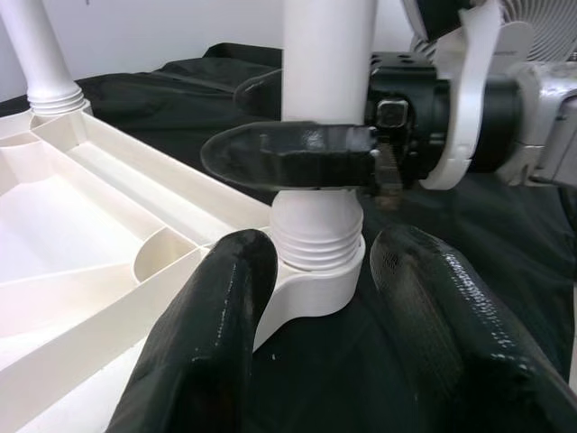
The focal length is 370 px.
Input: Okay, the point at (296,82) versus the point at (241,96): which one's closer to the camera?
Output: the point at (296,82)
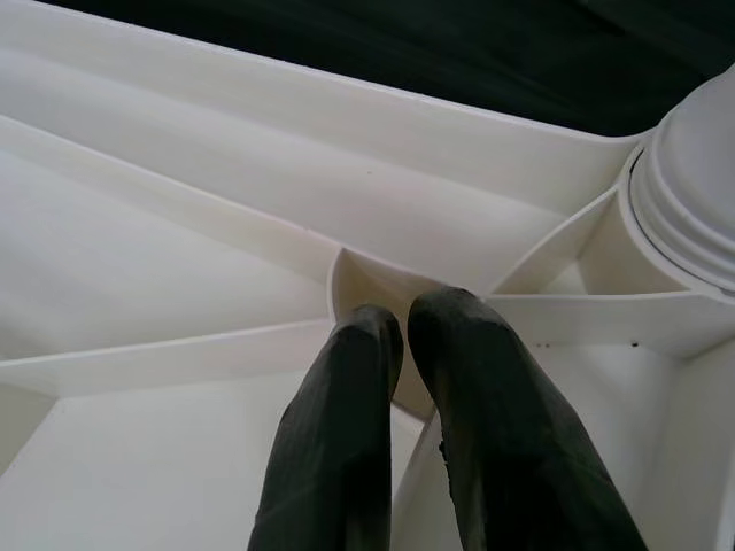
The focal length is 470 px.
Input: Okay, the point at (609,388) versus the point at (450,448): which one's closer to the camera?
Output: the point at (450,448)
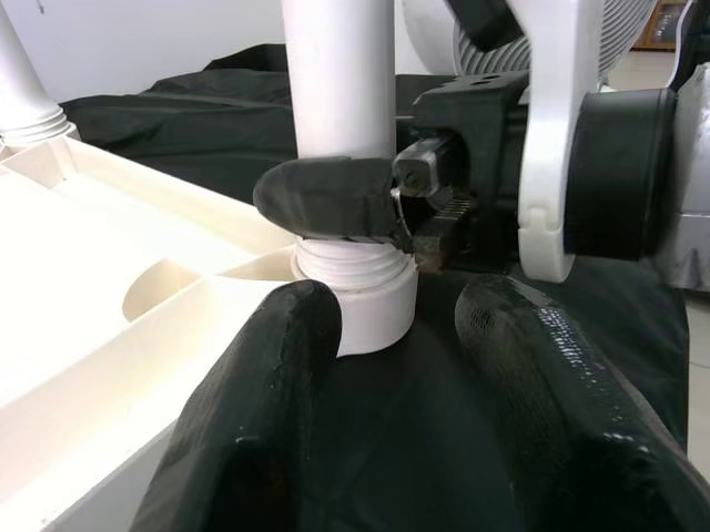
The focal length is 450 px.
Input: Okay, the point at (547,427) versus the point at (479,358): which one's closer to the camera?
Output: the point at (547,427)
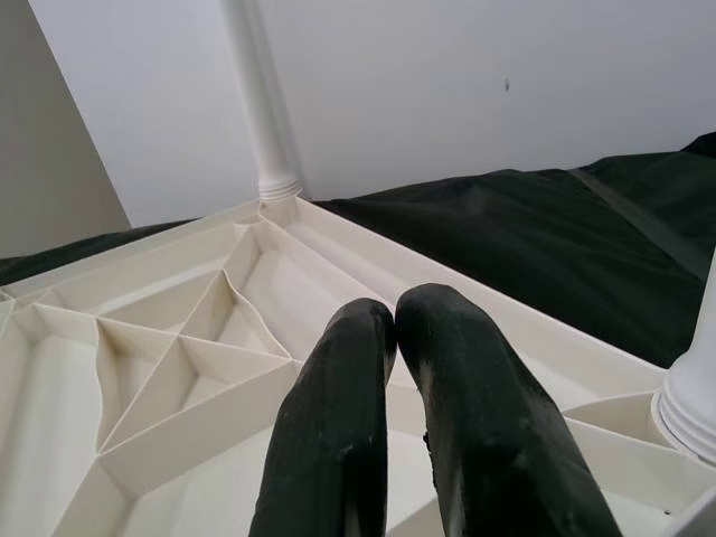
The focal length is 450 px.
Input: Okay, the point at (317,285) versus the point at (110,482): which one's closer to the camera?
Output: the point at (110,482)
